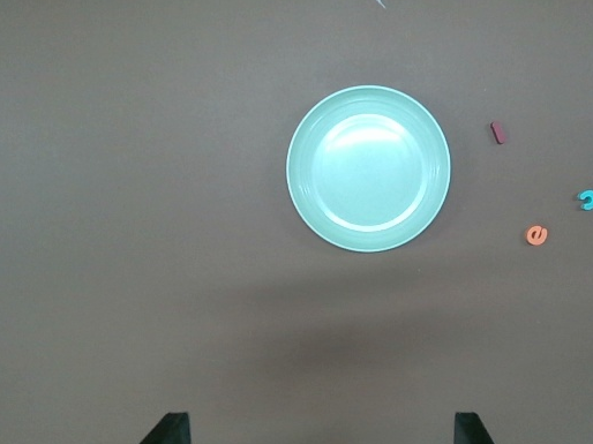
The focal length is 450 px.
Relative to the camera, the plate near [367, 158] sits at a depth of 55.3 centimeters.
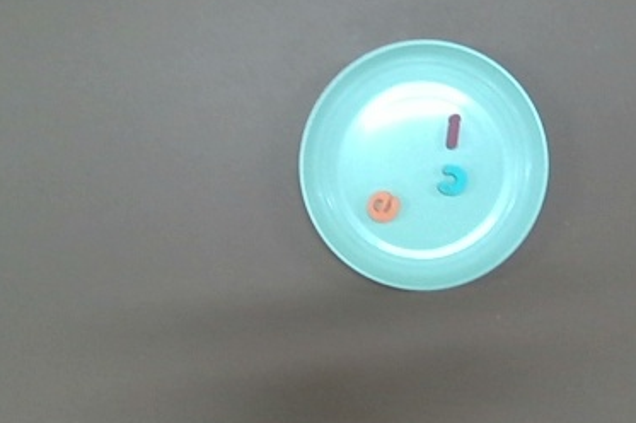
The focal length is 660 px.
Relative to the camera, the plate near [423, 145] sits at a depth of 54.0 centimeters.
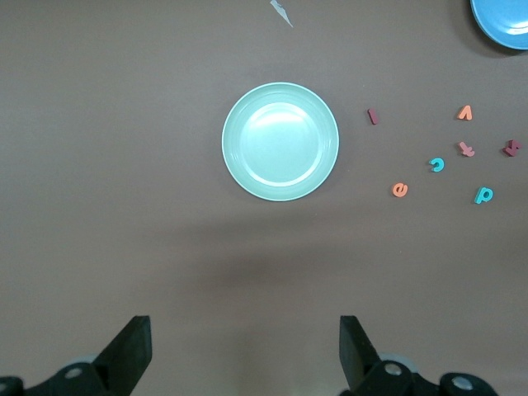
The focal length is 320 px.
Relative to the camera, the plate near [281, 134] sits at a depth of 55.4 centimeters.
